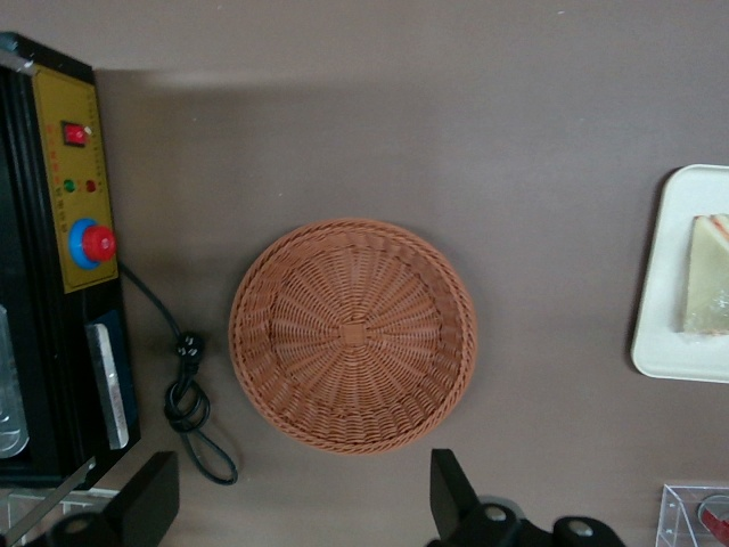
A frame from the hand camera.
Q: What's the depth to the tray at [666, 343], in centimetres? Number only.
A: 56
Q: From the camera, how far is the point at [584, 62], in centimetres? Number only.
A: 51
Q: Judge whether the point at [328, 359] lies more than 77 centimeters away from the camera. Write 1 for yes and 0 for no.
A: 0
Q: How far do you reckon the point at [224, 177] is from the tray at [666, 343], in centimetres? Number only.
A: 60
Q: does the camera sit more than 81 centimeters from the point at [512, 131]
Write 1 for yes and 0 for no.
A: 0
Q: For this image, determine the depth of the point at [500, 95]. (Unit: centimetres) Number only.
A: 52
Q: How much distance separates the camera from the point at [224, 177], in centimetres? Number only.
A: 55
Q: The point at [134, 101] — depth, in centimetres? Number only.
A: 54
